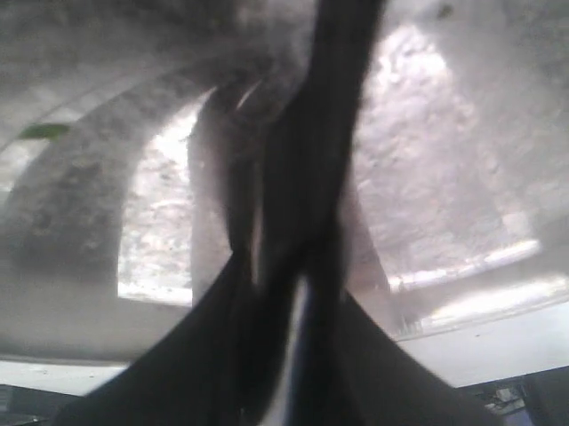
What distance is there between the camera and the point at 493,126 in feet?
0.331

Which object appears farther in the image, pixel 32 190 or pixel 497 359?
pixel 497 359

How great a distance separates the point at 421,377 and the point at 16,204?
96 mm

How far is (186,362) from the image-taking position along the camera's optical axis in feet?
0.228

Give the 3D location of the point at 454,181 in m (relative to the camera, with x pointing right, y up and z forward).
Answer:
(0.046, 0.004, 0.119)

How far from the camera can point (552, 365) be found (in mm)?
401

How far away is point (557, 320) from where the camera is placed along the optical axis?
268 mm

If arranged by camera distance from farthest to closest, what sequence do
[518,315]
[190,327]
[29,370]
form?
1. [518,315]
2. [29,370]
3. [190,327]

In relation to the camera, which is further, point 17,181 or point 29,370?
point 29,370

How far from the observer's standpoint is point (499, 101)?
0.094 m

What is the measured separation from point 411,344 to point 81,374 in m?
0.182

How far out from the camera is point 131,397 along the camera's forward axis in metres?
0.060

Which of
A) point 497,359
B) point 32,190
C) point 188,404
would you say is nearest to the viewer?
point 188,404

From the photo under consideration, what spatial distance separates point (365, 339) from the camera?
0.078 metres

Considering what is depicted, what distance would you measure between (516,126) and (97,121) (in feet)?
0.300

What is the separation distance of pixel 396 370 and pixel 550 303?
20.3 centimetres

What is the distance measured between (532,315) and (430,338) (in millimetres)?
57

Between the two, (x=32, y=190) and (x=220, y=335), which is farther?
(x=32, y=190)

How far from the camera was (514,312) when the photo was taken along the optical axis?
8.90 inches

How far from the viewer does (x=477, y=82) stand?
90mm

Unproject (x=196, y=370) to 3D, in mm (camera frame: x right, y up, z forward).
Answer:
(-13, -27, 67)

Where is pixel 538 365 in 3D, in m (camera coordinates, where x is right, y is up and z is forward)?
(0.225, -0.151, 0.390)
